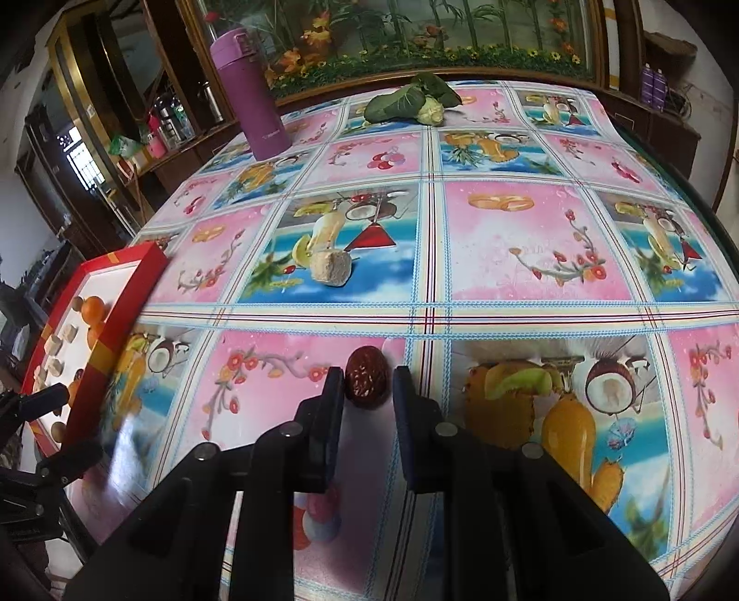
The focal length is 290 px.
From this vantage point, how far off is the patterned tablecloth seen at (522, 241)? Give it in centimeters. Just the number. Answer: 16.6
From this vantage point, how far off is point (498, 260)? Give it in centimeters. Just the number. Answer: 16.1
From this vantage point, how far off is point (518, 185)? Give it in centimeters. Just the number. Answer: 20.3
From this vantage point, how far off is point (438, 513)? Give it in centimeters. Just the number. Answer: 8.8
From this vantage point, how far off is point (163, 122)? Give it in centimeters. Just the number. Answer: 116.7
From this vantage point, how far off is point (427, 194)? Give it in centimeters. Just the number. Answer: 21.7
